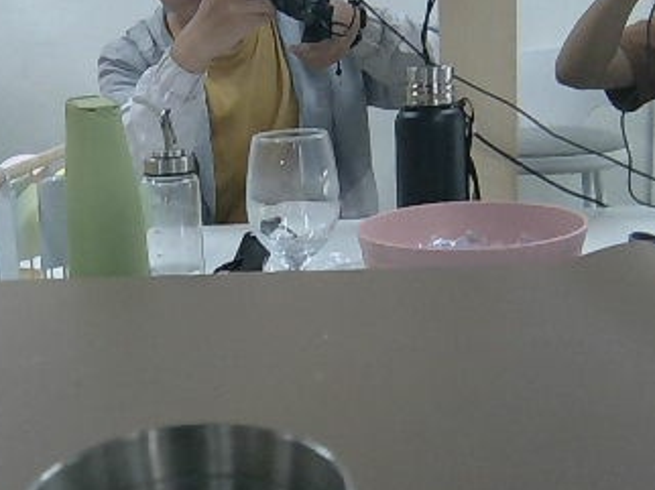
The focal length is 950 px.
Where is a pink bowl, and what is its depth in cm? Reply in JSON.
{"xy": [389, 247], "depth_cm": 79.5}
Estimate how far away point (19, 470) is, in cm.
42.1
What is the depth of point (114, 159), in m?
0.780
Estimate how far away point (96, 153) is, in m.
0.774
